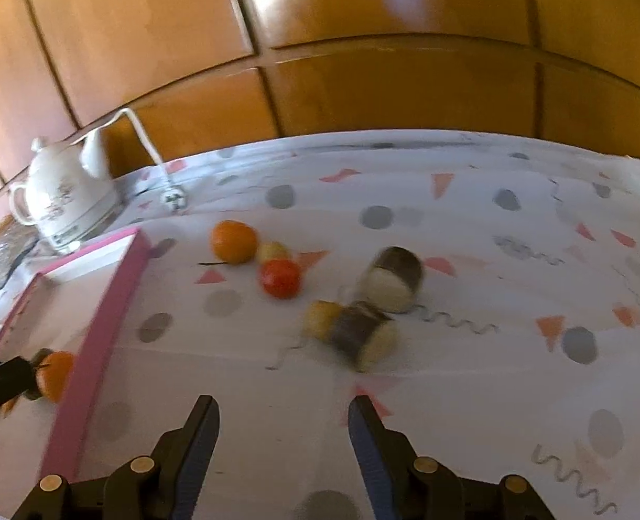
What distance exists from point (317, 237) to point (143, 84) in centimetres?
40.3

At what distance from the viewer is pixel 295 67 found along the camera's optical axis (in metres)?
0.39

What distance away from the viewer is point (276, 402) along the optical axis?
16.2 cm

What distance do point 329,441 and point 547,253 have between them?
9.11 inches

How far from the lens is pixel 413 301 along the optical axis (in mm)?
210

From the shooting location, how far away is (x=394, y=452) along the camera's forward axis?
0.08 m

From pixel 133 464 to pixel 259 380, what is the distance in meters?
0.12

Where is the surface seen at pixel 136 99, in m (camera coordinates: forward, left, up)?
(0.428, 0.289, 0.283)

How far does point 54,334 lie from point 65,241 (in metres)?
0.22

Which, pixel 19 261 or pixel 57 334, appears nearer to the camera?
pixel 57 334

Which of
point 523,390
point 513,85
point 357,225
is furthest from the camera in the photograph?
point 513,85

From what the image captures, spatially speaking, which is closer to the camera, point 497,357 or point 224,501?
point 224,501

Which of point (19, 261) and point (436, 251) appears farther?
point (19, 261)

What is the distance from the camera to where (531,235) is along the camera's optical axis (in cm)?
24.6

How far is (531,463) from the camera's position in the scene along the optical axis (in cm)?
11.1

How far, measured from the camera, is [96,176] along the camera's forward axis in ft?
1.30

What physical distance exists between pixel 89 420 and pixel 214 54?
46.6cm

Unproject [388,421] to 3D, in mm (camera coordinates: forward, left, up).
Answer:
(146, -36, -79)

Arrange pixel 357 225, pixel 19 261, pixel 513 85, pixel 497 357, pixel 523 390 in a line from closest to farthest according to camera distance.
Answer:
pixel 523 390 → pixel 497 357 → pixel 357 225 → pixel 513 85 → pixel 19 261

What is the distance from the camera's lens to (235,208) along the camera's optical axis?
33.5 centimetres

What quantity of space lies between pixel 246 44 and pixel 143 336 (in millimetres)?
397

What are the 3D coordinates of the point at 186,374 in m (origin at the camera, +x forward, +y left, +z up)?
(0.183, 0.084, -0.071)

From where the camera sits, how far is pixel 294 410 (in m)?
0.16
